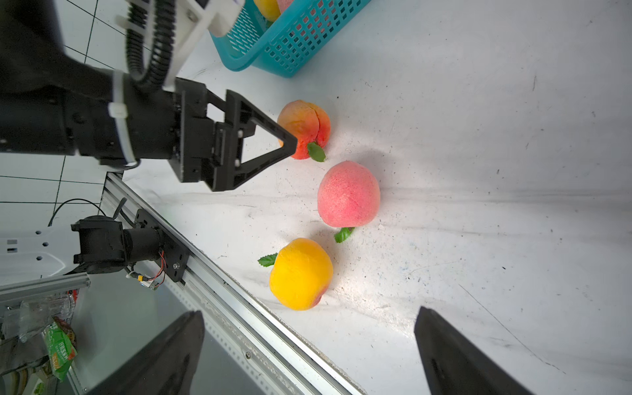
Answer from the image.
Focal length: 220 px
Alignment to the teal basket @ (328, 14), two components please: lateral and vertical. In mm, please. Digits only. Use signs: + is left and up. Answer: [-22, +154]
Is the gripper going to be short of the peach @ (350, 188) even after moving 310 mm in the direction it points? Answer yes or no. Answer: no
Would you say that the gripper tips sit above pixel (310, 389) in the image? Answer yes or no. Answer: yes
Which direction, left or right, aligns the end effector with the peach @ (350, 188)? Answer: right
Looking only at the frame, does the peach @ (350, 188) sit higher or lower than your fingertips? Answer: higher
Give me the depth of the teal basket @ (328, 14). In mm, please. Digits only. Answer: 268
